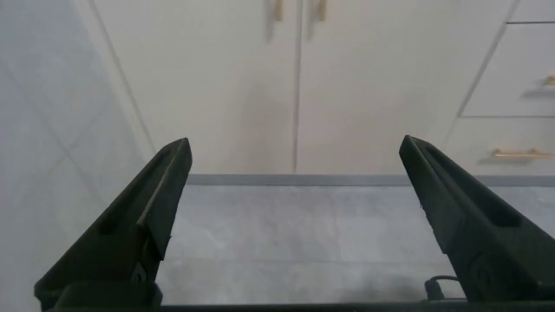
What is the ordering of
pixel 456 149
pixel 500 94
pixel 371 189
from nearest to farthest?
pixel 500 94 < pixel 456 149 < pixel 371 189

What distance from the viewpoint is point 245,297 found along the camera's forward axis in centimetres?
72.5

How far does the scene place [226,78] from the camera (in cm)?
66.0

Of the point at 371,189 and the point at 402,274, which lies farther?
the point at 371,189

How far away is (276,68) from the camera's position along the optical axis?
0.637 metres

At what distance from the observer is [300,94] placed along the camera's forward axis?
680 millimetres

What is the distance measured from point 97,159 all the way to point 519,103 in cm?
101.1

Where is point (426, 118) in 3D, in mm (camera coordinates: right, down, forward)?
(389, -104, 719)

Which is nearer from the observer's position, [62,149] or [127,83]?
[62,149]

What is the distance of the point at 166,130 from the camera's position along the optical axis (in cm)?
77.9

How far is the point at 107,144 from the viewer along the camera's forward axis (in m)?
0.674

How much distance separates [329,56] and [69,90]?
1.741 feet

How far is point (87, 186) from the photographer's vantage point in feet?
2.012

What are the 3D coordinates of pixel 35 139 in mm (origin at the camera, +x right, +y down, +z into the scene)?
(-409, -34, 487)

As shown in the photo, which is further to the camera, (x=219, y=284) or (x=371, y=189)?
(x=371, y=189)

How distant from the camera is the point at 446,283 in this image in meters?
0.726

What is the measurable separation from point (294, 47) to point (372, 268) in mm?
604

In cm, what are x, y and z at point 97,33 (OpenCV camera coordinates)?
(-37.4, -26.7, 60.1)

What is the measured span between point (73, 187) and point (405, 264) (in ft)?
2.705

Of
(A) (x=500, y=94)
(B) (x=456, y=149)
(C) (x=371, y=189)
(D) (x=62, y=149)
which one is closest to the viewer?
(D) (x=62, y=149)

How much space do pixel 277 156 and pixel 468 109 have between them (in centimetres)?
50.6

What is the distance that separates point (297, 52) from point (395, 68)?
8.81 inches

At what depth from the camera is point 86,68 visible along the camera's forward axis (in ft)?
1.967
